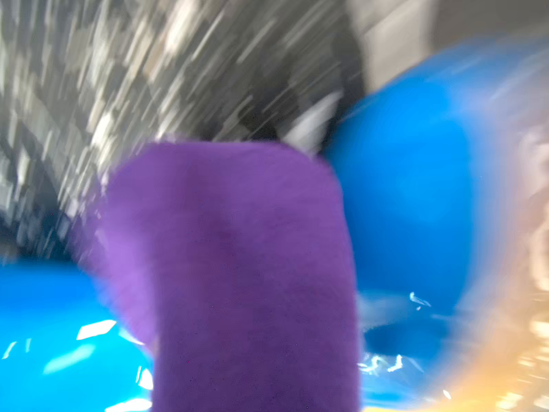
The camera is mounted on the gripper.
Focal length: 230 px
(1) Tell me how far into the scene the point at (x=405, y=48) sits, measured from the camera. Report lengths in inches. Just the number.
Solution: 3.9
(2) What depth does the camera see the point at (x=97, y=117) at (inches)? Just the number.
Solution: 5.0
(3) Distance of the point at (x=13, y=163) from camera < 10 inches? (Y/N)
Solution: Y
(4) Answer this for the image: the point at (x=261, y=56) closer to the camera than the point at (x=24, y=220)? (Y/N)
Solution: Y
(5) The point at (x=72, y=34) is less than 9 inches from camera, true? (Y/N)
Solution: Y
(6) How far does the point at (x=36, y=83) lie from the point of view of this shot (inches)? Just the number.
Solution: 4.8
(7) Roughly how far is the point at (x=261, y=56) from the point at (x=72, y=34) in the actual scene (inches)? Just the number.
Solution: 3.5
